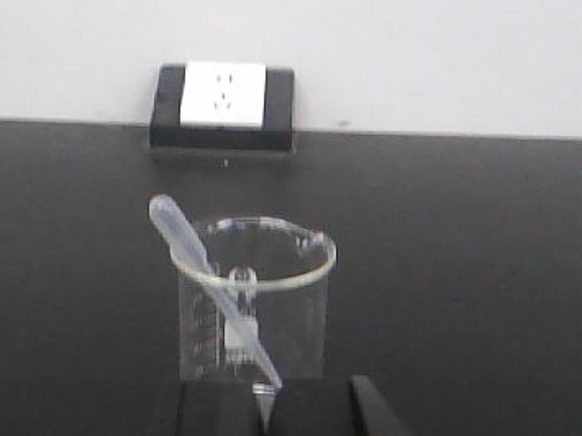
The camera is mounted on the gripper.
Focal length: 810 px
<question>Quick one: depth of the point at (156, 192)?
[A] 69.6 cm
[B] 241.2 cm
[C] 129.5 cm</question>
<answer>[A]</answer>
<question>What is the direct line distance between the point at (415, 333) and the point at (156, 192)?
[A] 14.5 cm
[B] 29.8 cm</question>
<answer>[B]</answer>
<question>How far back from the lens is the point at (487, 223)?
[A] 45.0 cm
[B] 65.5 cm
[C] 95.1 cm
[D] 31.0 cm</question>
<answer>[B]</answer>
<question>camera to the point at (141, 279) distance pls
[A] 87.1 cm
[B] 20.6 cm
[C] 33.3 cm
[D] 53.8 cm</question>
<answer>[D]</answer>
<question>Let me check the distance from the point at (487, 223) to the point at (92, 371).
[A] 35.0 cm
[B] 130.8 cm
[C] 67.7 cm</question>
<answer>[A]</answer>
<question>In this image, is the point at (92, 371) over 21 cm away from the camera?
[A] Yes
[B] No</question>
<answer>[A]</answer>
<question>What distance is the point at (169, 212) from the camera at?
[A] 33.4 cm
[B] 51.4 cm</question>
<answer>[A]</answer>
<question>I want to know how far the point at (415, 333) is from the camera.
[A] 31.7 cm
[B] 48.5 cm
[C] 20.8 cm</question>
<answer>[B]</answer>
